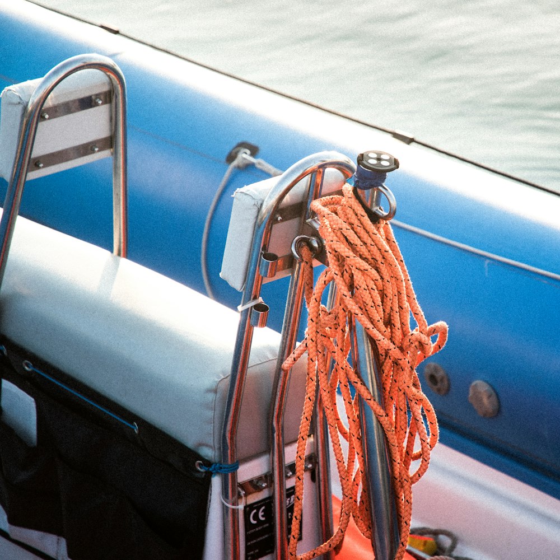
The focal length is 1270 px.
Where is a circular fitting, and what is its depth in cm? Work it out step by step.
Location: (484, 399)
Edge pixels: (474, 381), (493, 416)
Apparent size = √((493 − 474)² + (416 − 381)²) = 40 px
Real size ≈ 9.1 cm
Distance from the camera = focal length × real size / apparent size = 1270 × 9.1 / 40 = 288.9 cm
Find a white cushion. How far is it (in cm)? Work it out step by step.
Location: (248, 223)
Edge pixels: (219, 273), (329, 168)
Apparent size = √((329 − 219)² + (273 − 168)²) = 152 px
Real size ≈ 26.3 cm
Distance from the camera = focal length × real size / apparent size = 1270 × 26.3 / 152 = 219.7 cm
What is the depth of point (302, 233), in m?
2.234
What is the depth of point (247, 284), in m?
2.187
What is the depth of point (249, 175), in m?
3.232
